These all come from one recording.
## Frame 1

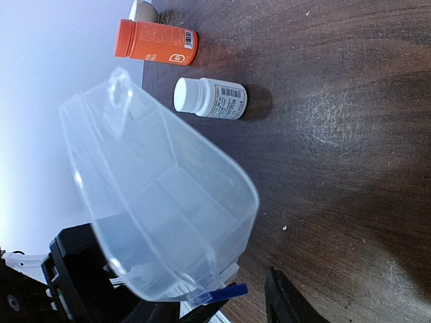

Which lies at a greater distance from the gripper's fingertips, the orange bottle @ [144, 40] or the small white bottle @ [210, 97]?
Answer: The orange bottle
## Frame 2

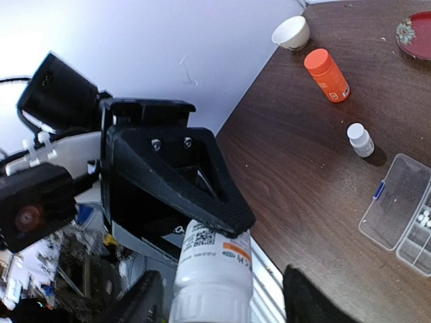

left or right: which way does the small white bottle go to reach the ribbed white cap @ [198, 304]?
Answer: Left
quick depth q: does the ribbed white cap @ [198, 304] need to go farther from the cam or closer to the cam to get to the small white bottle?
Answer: Farther
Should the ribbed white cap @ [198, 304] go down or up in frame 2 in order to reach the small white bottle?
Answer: Up
